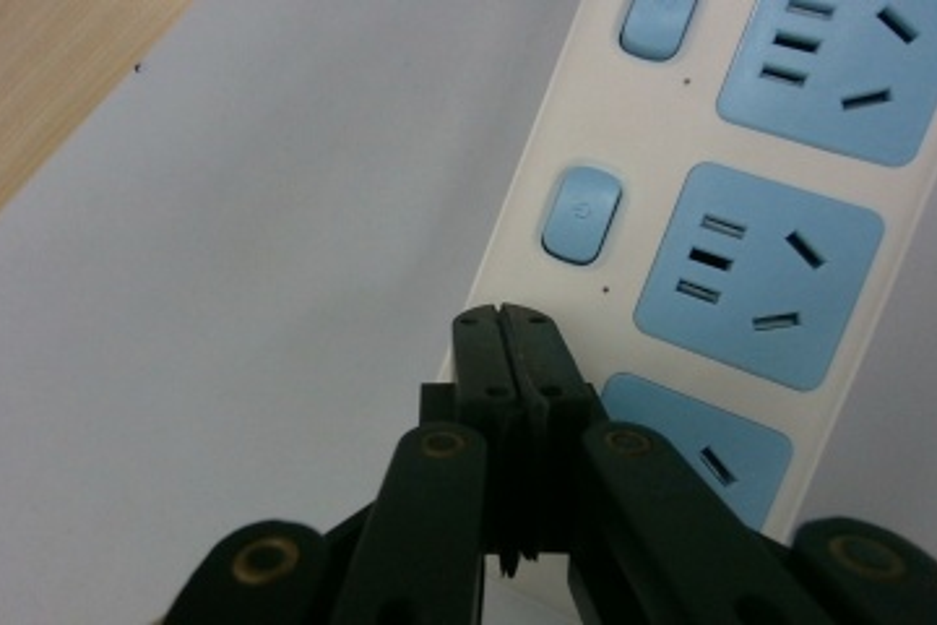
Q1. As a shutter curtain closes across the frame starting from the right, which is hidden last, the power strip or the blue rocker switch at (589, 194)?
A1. the blue rocker switch

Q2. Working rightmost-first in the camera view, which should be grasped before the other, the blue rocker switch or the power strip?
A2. the power strip

